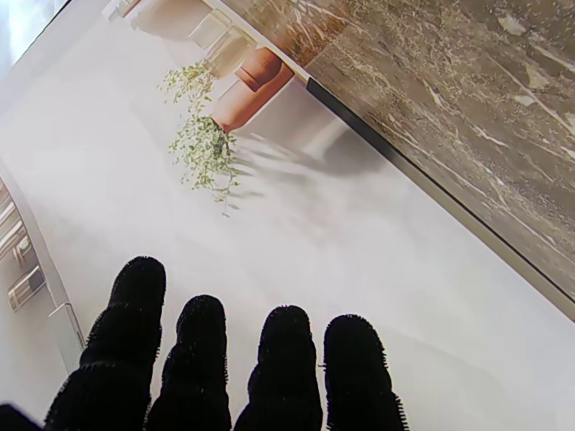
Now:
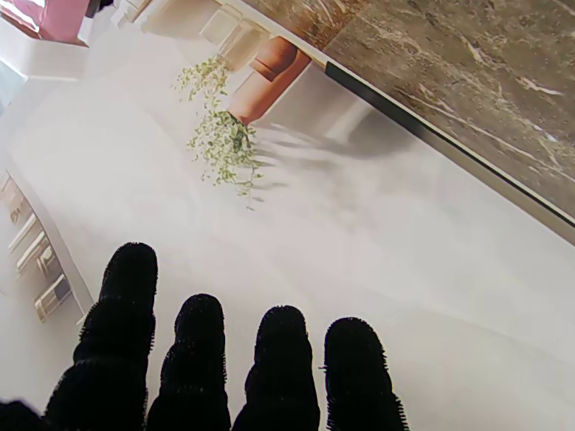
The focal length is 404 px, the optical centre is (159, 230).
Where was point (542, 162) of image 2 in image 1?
[492, 200]
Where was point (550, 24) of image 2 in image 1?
[497, 86]
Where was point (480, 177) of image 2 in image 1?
[442, 203]
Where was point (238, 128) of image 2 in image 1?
[220, 135]
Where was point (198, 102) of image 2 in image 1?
[182, 105]
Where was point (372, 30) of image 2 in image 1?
[347, 60]
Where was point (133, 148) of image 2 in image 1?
[116, 145]
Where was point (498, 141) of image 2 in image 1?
[456, 176]
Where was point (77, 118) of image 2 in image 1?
[62, 109]
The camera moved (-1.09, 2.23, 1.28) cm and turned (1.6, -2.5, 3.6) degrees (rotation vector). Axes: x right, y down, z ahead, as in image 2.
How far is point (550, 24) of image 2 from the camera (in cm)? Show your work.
Same point in image 1: (497, 86)
Lens distortion: too large to triangulate
Depth by eye ≈ 22.4 cm
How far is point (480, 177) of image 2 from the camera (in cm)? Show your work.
Same point in image 1: (442, 203)
Lens distortion: small
Without the rotation = (442, 203) rotated by (-1.6, 2.5, -3.6) degrees = (466, 195)
Disparity in y = 195 - 177 = 18 px
Pixels from centre = 195 - 230 = -35 px
Depth = (focal length × move down - pixels from centre × move ahead) / disparity = (404 × 2.23 - (-35) × 1.28) / 18 = (900.92 - (-44.8)) / 18 = 945.72 / 18 = 52.5 cm
